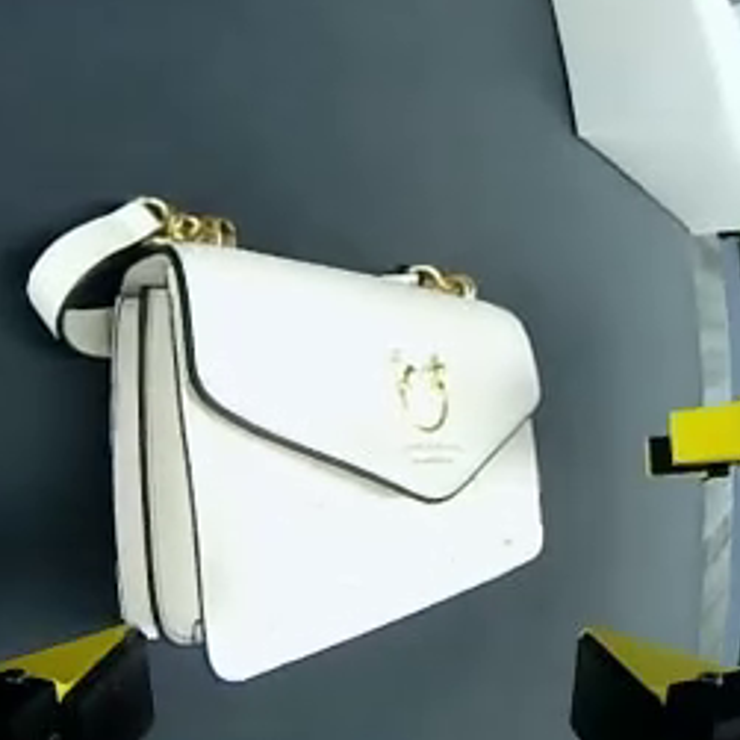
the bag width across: 14.2 cm.
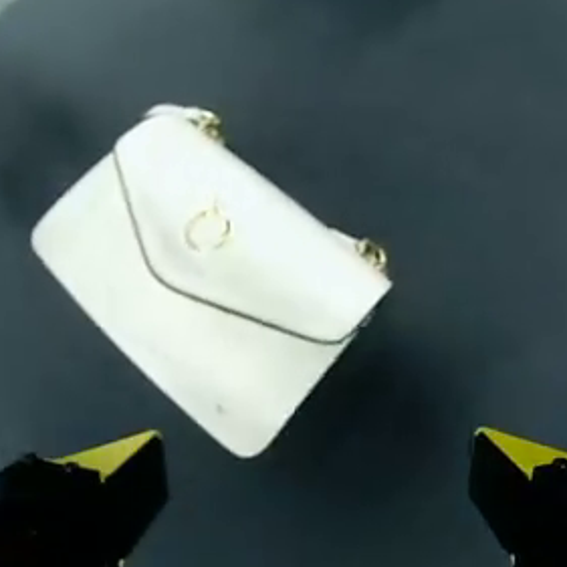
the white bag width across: 13.0 cm.
